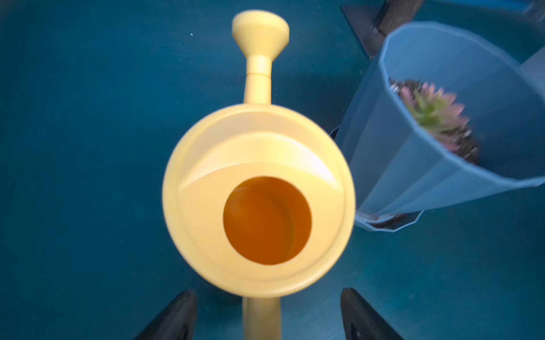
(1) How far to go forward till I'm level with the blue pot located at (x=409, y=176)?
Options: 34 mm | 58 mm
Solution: 58 mm
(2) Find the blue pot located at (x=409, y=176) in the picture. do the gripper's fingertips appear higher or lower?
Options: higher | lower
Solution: lower
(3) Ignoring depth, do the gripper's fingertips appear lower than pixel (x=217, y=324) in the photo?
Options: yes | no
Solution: no
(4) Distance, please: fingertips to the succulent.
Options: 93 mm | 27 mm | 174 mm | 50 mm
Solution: 174 mm
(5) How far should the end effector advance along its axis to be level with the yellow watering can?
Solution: 17 mm
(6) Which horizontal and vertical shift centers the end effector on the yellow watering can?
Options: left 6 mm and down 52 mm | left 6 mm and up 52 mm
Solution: left 6 mm and up 52 mm
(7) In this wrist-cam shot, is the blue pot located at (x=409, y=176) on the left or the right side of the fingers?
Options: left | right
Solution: right
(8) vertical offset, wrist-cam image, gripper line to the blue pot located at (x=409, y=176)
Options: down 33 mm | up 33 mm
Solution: up 33 mm
